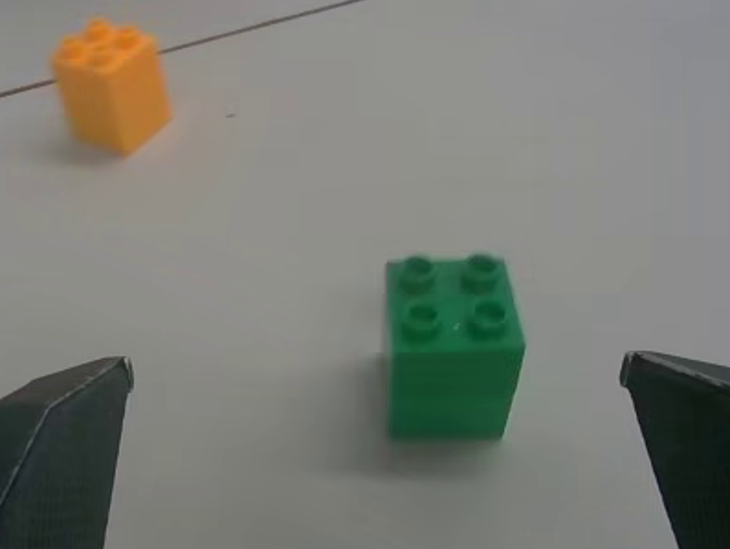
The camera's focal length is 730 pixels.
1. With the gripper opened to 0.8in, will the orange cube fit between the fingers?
no
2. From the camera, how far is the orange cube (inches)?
10.3
